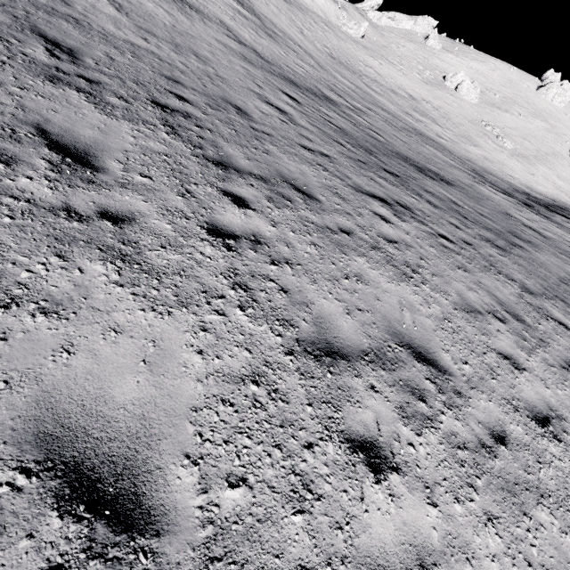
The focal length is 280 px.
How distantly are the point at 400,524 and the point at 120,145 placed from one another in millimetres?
6021

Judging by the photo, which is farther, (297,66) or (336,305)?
(297,66)

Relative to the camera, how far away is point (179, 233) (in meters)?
3.78

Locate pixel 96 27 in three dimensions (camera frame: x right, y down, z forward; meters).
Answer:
(-5.18, -7.10, 7.84)

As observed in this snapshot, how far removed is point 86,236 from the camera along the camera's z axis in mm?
3121

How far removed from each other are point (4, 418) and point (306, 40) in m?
42.0

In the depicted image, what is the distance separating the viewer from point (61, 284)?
2658 millimetres

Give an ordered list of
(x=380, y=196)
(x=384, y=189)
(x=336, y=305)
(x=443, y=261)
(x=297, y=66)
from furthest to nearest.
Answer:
1. (x=297, y=66)
2. (x=384, y=189)
3. (x=380, y=196)
4. (x=443, y=261)
5. (x=336, y=305)

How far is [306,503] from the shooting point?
241 cm

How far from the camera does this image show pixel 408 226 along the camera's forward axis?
7.68m

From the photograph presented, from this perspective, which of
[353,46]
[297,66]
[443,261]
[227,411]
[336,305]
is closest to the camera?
[227,411]

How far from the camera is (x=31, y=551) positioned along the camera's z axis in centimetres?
164

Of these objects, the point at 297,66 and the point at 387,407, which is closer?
the point at 387,407

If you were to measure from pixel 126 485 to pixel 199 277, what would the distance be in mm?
2077

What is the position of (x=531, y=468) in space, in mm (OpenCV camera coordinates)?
(3289, 2456, 3807)

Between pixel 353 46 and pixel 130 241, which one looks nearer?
pixel 130 241

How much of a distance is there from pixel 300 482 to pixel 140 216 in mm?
3486

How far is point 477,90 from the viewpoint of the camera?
48906 millimetres

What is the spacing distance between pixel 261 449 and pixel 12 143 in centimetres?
461

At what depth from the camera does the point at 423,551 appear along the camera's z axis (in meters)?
2.57

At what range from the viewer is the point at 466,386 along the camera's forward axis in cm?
430

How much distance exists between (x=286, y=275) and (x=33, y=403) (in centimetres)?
295

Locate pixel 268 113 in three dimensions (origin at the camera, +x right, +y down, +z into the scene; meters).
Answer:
(-0.55, -5.69, 9.46)
